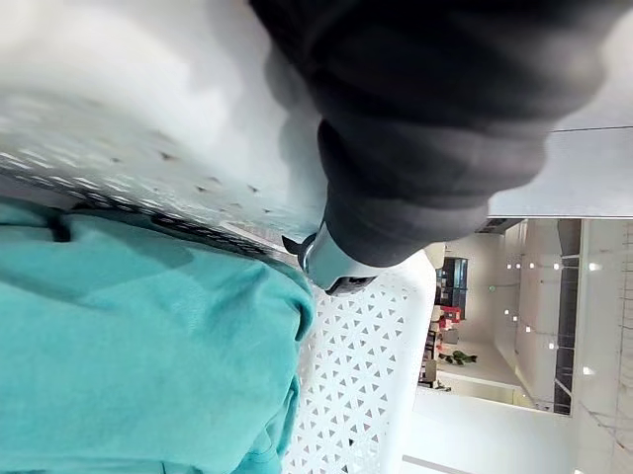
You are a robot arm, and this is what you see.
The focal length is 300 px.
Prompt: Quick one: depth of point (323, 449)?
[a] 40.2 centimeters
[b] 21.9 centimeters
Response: [b]

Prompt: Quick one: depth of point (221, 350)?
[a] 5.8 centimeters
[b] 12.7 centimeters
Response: [b]

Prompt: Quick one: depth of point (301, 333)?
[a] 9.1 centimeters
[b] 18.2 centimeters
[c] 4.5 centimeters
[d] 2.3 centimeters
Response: [b]

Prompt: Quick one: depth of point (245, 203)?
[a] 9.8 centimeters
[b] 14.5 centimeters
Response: [a]

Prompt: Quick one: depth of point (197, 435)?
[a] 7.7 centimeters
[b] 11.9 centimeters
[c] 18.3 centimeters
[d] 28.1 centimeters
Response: [b]

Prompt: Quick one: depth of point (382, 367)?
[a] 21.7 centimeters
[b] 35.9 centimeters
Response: [a]

